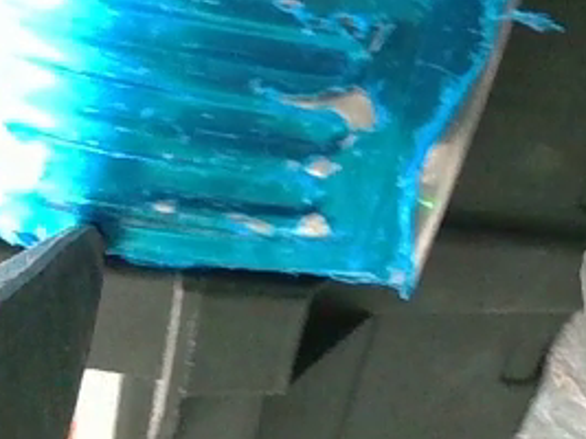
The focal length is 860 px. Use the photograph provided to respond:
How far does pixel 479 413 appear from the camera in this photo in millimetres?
245

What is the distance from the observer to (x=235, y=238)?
0.151m

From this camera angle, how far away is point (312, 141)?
141mm

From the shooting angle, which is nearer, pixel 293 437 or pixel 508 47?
pixel 508 47

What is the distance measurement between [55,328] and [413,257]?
0.208 feet

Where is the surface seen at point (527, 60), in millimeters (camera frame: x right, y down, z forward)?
(48, -33, 172)

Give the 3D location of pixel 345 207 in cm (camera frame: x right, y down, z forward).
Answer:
(0.9, -0.2, 14.9)

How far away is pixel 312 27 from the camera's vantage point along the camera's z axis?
12.9 centimetres

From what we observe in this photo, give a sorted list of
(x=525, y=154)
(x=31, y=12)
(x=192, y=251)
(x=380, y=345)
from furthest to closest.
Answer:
(x=380, y=345) → (x=525, y=154) → (x=192, y=251) → (x=31, y=12)

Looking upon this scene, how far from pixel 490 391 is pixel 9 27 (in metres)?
0.166

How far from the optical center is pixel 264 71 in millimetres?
133

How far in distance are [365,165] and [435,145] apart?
12 millimetres

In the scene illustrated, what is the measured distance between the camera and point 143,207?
0.478 feet

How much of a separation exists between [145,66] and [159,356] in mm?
63

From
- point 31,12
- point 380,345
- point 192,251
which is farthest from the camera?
point 380,345

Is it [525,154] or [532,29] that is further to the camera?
[525,154]

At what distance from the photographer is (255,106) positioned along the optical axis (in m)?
0.136

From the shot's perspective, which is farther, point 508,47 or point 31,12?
point 508,47

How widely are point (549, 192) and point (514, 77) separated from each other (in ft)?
0.116

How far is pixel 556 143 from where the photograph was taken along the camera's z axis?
0.189 metres

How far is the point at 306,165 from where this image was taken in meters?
0.144

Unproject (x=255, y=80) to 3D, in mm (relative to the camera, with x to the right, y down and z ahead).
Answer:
(-6, -22, 134)

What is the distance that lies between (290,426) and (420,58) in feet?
0.378
